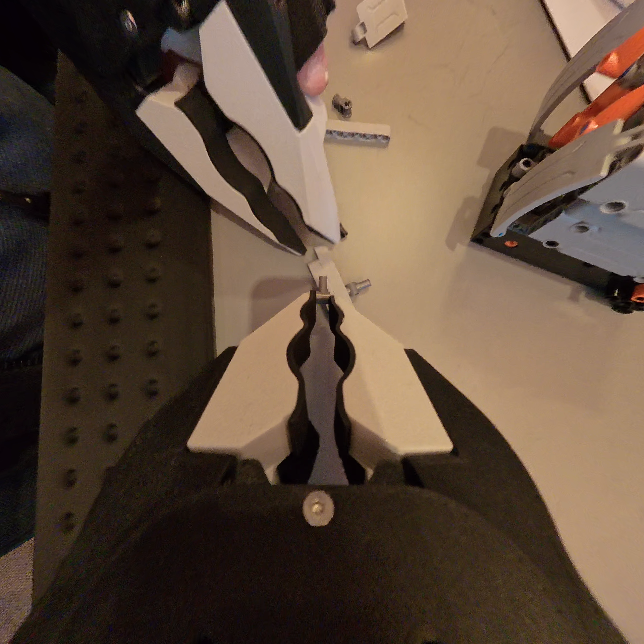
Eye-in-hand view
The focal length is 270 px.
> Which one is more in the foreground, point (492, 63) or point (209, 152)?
Point (209, 152).
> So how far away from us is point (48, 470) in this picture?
5.7 in.
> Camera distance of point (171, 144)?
5.1 in.
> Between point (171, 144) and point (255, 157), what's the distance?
1.8 in.
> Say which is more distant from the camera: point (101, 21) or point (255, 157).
Point (255, 157).
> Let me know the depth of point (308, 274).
7.1 in.
